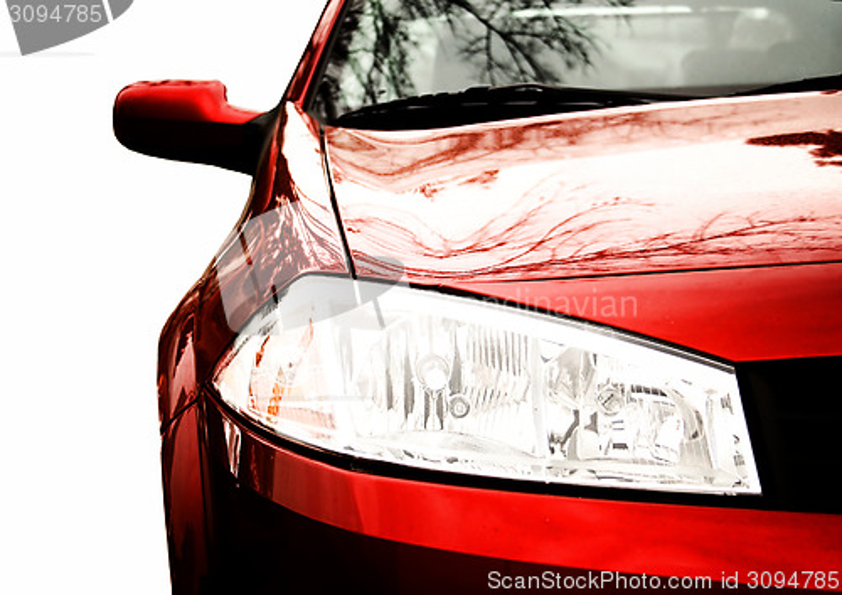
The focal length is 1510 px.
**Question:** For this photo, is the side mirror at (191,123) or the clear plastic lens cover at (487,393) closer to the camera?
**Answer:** The closer one is the clear plastic lens cover.

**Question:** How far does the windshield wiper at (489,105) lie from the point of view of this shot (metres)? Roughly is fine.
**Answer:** The depth is 2.06 metres.

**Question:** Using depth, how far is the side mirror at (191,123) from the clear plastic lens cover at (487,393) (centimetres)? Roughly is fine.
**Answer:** Around 90 centimetres.

